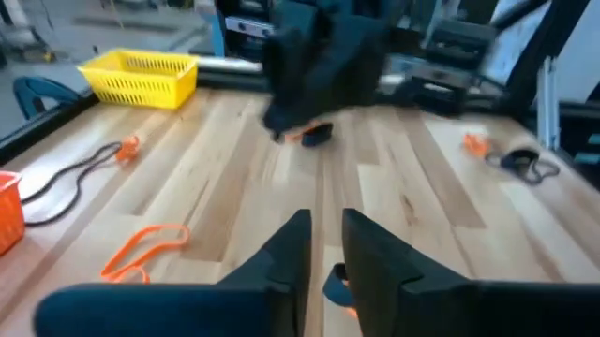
> Do you know how far the fingertips are from the orange basket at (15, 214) (centimeters)?
28.6 cm
